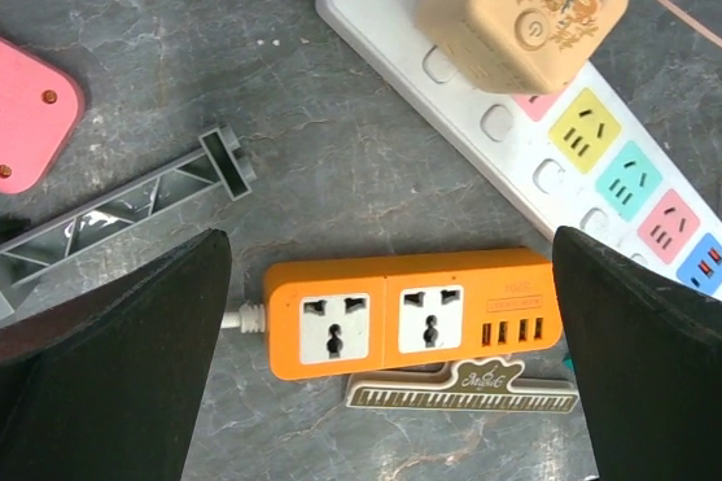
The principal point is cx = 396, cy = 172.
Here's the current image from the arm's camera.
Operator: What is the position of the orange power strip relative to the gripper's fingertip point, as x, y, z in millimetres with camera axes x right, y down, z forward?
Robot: (-13, 50, 122)
